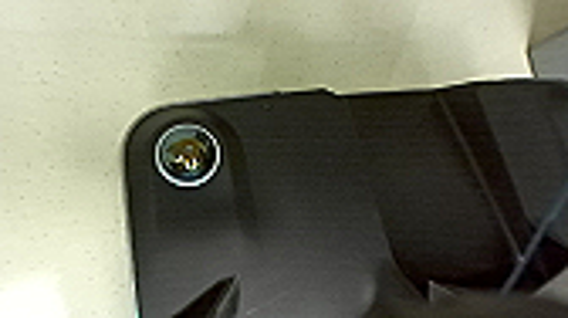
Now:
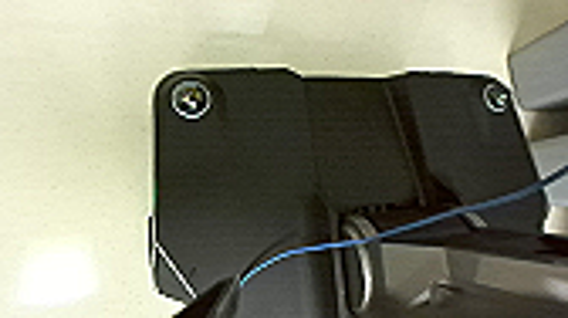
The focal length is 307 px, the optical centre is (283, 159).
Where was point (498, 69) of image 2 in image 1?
[519, 62]
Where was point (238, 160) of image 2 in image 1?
[271, 246]
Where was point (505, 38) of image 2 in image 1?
[522, 30]
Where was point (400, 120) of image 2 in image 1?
[472, 148]
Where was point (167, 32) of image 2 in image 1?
[131, 37]
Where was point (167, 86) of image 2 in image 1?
[143, 133]
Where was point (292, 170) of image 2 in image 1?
[356, 253]
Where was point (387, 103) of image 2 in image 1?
[449, 125]
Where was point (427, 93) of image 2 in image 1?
[506, 109]
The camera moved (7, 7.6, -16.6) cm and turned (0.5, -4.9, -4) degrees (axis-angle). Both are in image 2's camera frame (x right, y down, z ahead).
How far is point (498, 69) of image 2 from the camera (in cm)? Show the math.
Match in image 1: (519, 62)
Lens distortion: small
With the camera's turn undone = (519, 62) rotated by (-0.5, 4.9, 4) degrees = (570, 77)
Shift in x = 570 - 498 = 72 px
Pixels from centre = 570 - 283 = 287 px
Depth = (focal length * move right - pixels from centre * move ahead) / shift = (307 * 7 - 287 * (-16.6)) / 72 = (2149 - (-4764.2)) / 72 = 6913.2 / 72 = 96.0 cm
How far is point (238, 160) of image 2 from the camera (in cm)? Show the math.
Match in image 1: (271, 246)
Lens distortion: small
With the camera's turn undone = (271, 246) rotated by (-0.5, 4.9, 4) degrees = (291, 249)
Shift in y = 249 - 160 = 89 px
Pixels from centre = 249 - 159 = 90 px
Depth = (focal length * move down - pixels from centre * move ahead) / shift = (307 * 7.6 - 90 * (-16.6)) / 89 = (2333.2 - (-1494)) / 89 = 3827.2 / 89 = 43.0 cm
